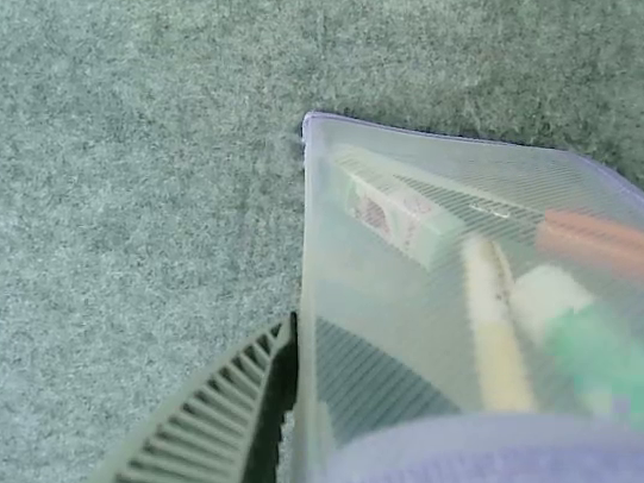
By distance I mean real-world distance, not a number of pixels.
How far does the spot at (277, 30) sit from the spot at (279, 201)?
Answer:
About 3.1 inches.
What depth does the camera see the spot at (202, 60) at?
Answer:
About 9.8 inches.
please estimate depth for the spot at (277, 30)
Answer:
About 9.7 inches.
